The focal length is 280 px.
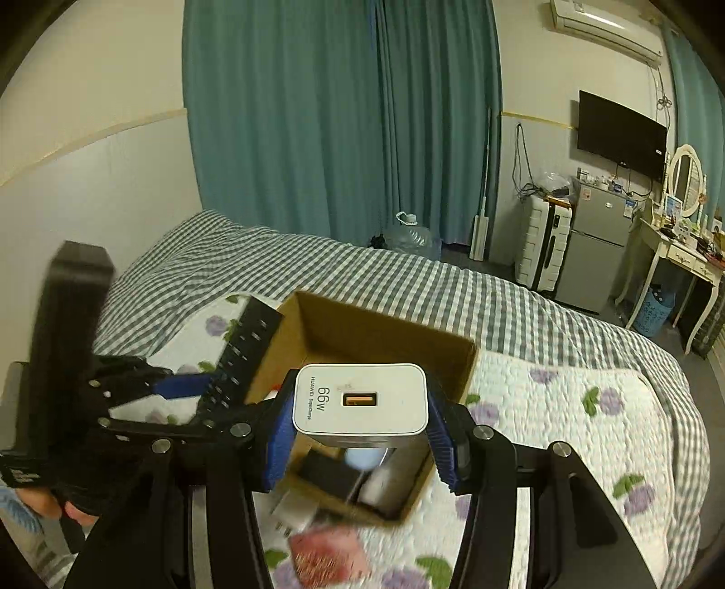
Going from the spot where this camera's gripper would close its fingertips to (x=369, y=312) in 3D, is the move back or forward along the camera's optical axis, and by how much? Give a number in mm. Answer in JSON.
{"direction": "forward", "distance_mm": 168}

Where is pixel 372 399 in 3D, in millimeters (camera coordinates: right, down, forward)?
(3, 33, 94)

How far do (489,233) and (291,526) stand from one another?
2.17 metres

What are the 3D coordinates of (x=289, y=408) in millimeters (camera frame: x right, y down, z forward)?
(-26, 37, 92)

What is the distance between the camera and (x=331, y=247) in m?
0.63

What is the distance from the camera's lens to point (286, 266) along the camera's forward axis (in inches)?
22.48

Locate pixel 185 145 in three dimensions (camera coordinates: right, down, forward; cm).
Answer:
(-64.0, -57.5, 73.9)

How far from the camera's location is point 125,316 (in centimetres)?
37.9

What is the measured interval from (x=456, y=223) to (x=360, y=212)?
77.6cm

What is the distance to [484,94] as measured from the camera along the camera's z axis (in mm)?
1437

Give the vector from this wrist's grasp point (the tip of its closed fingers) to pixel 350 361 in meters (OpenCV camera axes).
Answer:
(-0.018, 0.041, 0.246)

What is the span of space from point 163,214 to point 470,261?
2.01 m

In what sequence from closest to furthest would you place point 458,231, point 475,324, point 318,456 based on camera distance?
point 318,456 → point 475,324 → point 458,231

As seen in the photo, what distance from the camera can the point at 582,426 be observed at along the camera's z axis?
0.797ft

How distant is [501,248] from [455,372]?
198.1cm

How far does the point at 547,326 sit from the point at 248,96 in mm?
1382

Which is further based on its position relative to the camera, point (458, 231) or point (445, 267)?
point (458, 231)

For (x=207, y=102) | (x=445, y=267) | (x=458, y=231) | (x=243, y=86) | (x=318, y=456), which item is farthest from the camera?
(x=458, y=231)

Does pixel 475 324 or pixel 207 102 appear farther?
pixel 207 102

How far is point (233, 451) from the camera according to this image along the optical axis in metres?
0.06

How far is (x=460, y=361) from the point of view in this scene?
0.28 metres

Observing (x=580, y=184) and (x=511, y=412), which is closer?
(x=511, y=412)

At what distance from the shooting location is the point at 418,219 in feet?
7.38

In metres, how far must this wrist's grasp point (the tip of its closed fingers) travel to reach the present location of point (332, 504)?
0.12

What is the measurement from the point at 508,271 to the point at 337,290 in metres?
1.84

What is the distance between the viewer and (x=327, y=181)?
1562 millimetres

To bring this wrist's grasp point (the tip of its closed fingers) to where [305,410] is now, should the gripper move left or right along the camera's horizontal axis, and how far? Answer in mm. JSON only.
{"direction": "left", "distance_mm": 21}
